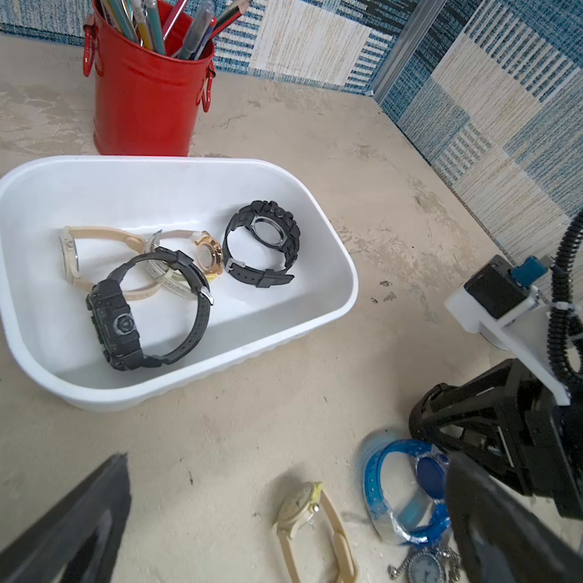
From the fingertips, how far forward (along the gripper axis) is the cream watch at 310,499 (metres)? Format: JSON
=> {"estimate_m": 0.063}
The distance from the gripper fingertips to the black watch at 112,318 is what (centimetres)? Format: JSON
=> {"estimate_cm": 14.3}
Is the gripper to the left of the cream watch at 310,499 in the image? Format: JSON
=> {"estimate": true}
